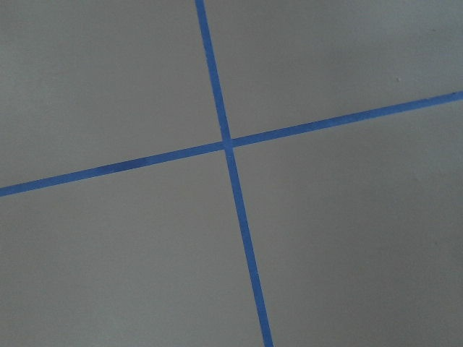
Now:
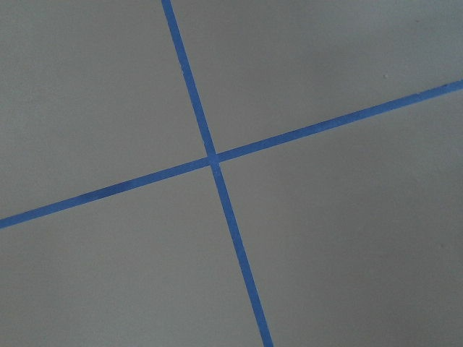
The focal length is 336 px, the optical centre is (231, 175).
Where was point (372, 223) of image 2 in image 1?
[373, 218]
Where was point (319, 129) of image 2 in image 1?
[331, 124]
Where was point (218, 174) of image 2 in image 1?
[231, 159]
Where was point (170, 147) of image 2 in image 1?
[187, 128]
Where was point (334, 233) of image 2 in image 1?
[336, 223]
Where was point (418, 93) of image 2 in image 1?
[428, 98]
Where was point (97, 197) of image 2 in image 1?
[114, 170]
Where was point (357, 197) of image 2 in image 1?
[360, 192]
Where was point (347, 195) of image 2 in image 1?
[352, 189]
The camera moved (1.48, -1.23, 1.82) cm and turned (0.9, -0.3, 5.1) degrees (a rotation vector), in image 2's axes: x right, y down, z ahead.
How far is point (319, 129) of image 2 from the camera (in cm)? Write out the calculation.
Same point in image 1: (331, 124)
Lens distortion: small
Without the rotation = (331, 124) rotated by (-0.9, 0.3, -5.1) degrees = (328, 121)
Disparity in x = 328 − 319 = 9 px, too small to triangulate
Depth ≈ 36.8 cm
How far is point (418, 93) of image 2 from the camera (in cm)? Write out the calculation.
Same point in image 1: (428, 98)
Lens distortion: small
Without the rotation = (428, 98) rotated by (-0.9, 0.3, -5.1) degrees = (422, 86)
Disparity in y = 86 − 93 = -7 px, too small to triangulate
Depth ≈ 36.5 cm
